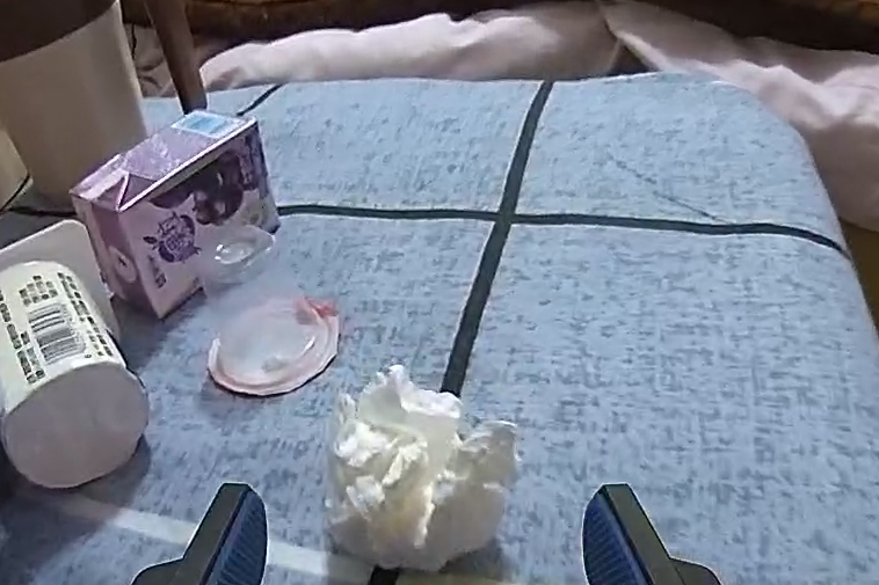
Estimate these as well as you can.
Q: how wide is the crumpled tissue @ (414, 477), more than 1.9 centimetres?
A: Yes
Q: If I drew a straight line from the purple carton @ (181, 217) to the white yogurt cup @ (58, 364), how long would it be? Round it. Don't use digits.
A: Nine centimetres
